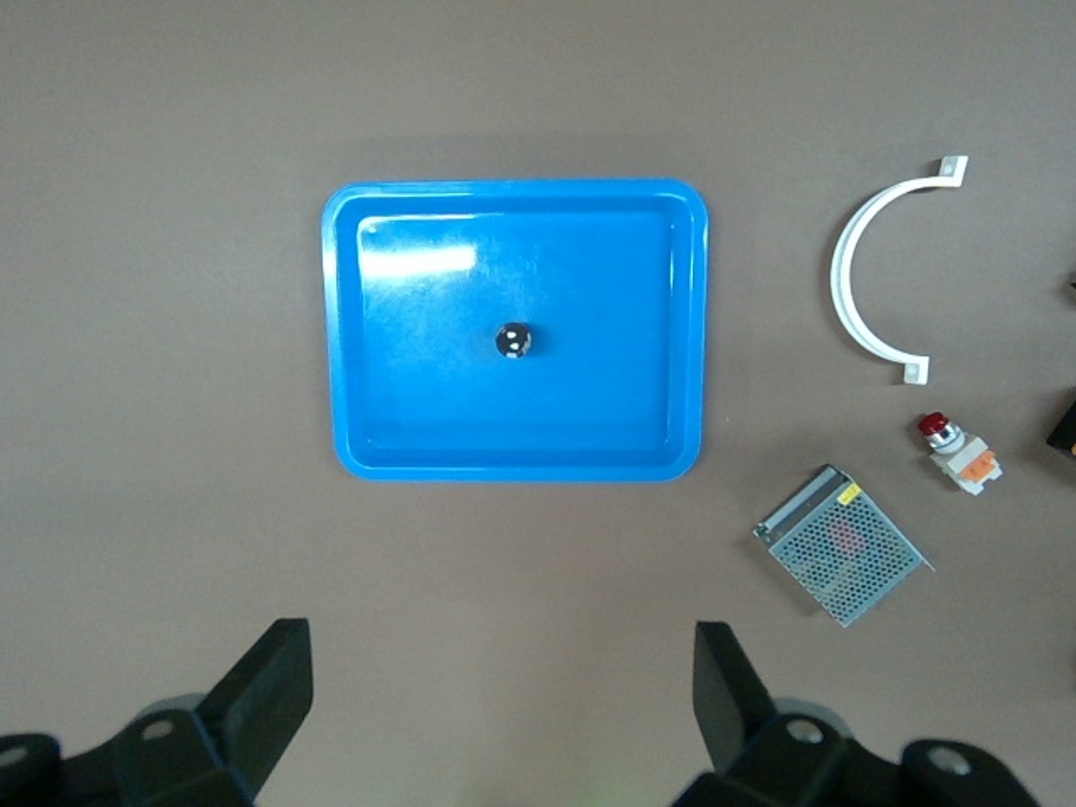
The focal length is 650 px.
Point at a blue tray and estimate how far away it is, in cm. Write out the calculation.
Pixel: (592, 264)
Endpoints: (328, 330), (703, 330)
Apparent size = 703 − 328 = 375 px
True size ≈ 33.3 cm
Distance from the camera = focal length × true size / apparent size = 650 × 33.3 / 375 = 57.7 cm
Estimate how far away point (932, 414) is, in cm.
60.6
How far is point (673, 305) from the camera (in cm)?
59.3
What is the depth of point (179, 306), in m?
0.607
